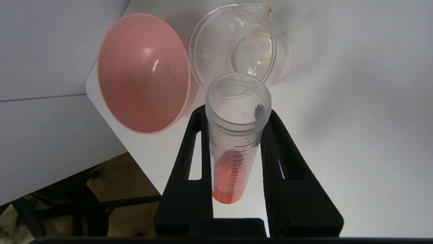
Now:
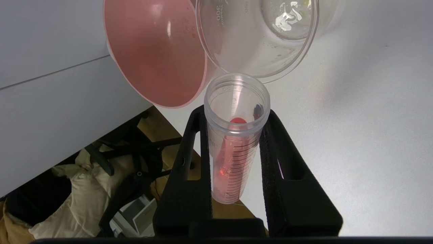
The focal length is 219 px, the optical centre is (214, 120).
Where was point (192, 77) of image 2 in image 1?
[169, 112]
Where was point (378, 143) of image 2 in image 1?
[324, 171]
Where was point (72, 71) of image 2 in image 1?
[43, 102]
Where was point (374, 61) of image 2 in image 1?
[313, 103]
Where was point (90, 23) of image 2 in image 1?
[77, 60]
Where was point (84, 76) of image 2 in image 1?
[53, 110]
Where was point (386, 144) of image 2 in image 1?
[329, 172]
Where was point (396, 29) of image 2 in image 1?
[324, 82]
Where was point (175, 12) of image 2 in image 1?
[161, 58]
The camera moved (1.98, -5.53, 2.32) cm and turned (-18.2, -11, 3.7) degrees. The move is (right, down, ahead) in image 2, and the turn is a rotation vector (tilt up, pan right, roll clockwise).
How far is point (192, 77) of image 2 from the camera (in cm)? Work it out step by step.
In image 1: (169, 112)
Lens distortion: small
Without the rotation = (169, 112) rotated by (18.2, 11, -3.7) degrees = (208, 42)
Parallax in y = 42 - 77 = -35 px
Pixels from centre = 42 - 120 = -78 px
Depth = (focal length × move down - pixels from centre × move ahead) / parallax = (219 × (-5.53) - (-78) × 2.32) / (-35) = (-1211.07 - (-180.96)) / (-35) = -1030.11 / (-35) = 29.4 cm
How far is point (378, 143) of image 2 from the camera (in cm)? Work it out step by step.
In image 1: (324, 171)
Lens distortion: small
Without the rotation = (324, 171) rotated by (18.2, 11, -3.7) degrees = (382, 93)
Parallax in y = 93 - 143 = -50 px
Pixels from centre = 93 - 120 = -27 px
Depth = (focal length × move down - pixels from centre × move ahead) / parallax = (219 × (-5.53) - (-27) × 2.32) / (-50) = (-1211.07 - (-62.64)) / (-50) = -1148.43 / (-50) = 23.0 cm
